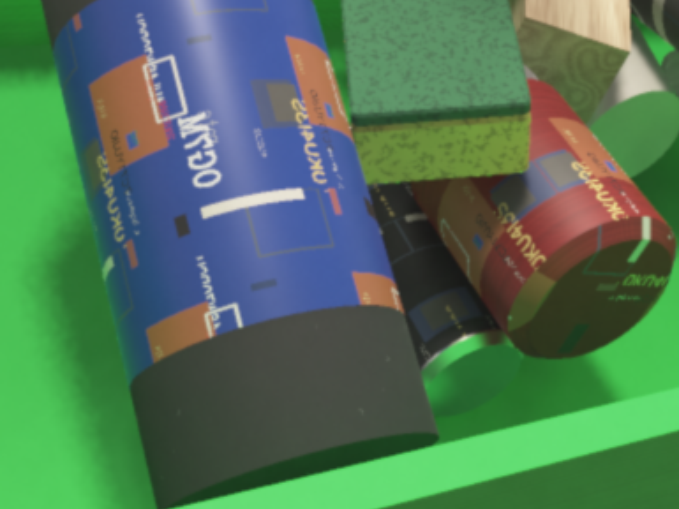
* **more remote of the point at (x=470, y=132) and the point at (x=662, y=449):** the point at (x=470, y=132)
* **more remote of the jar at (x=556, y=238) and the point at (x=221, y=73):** the jar at (x=556, y=238)
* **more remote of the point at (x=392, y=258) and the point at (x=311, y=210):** the point at (x=392, y=258)
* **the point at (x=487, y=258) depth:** 53 cm
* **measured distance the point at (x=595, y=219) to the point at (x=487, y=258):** 5 cm
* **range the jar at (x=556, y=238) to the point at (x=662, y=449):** 13 cm
